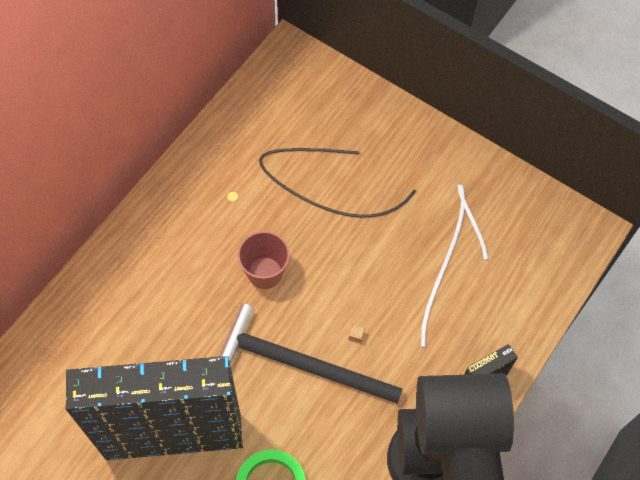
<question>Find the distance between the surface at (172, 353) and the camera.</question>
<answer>162 centimeters</answer>
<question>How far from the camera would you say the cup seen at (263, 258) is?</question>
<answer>168 centimeters</answer>
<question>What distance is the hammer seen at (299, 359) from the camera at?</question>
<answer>159 centimeters</answer>
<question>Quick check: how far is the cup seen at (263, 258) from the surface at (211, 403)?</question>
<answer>41 centimeters</answer>
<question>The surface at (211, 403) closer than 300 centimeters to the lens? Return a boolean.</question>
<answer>true</answer>
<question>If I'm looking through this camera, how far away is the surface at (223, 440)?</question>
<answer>150 centimeters</answer>
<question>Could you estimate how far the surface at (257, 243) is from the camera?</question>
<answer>165 centimeters</answer>
